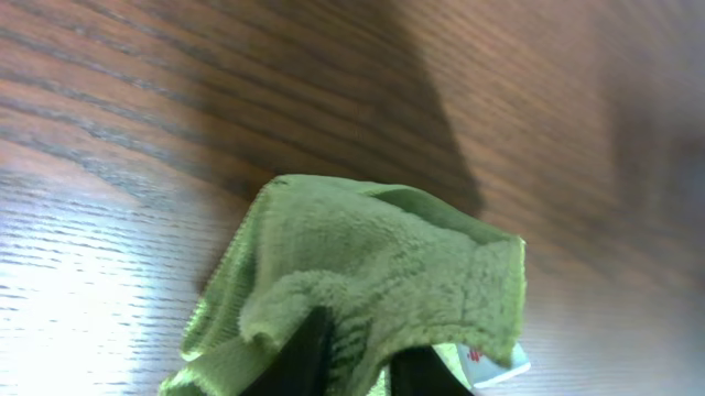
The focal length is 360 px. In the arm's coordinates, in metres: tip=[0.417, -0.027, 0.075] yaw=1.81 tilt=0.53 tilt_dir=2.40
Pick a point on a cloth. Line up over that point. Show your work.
Cloth: at (302, 257)
Going straight down, the gripper lands at: (275, 241)
Offset right in the image ≈ -0.001 m
Offset up in the image ≈ 0.007 m, ignoring height (the point only appears below the landing spot because of the viewpoint)
Image right, in the arm's axes = (cos(yaw), sin(yaw)) = (cos(1.81), sin(1.81)) = (-0.237, 0.972)
Image up, in the arm's axes = (-sin(yaw), cos(yaw)) = (-0.972, -0.237)
Move = offset right · image right + offset up · image up = -0.001 · (-0.237, 0.972) + 0.007 · (-0.972, -0.237) = (-0.007, -0.003) m
Target = tip + move = (0.417, -0.027) + (-0.007, -0.003) = (0.410, -0.030) m
Length of the move = √((-0.007)² + (-0.003)²) = 0.008 m
Lined up before moving (within 0.02 m)? 0.008 < 0.02, so yes
